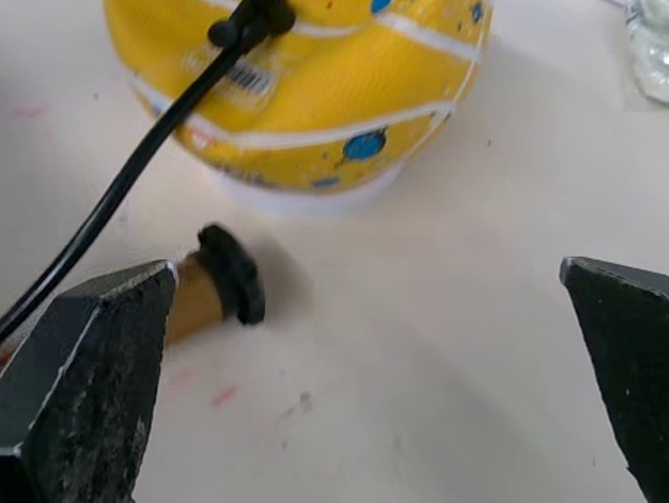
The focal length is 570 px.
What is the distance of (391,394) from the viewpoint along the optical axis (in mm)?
228

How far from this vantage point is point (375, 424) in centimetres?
22.0

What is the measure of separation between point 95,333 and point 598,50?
41.0 cm

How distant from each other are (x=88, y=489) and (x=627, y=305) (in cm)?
7.7

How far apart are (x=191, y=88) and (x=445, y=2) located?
10.5 centimetres

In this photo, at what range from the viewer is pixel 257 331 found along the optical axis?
248 mm

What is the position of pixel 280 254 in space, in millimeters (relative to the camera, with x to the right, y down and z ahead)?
(-26, 1, 275)

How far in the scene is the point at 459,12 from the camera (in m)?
0.204

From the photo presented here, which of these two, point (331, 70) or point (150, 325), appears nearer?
point (150, 325)

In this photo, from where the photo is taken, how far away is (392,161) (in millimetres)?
244

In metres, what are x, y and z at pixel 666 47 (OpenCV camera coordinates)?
(0.201, -0.124, 0.351)

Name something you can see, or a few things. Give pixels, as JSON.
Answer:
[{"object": "needle", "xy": [254, 2]}]

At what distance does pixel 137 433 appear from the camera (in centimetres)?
8.0

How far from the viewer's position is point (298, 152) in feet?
0.742

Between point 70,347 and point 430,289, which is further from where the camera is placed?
point 430,289

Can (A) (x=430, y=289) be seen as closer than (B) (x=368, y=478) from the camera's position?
No

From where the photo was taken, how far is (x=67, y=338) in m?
0.066

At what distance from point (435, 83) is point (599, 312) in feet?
0.469
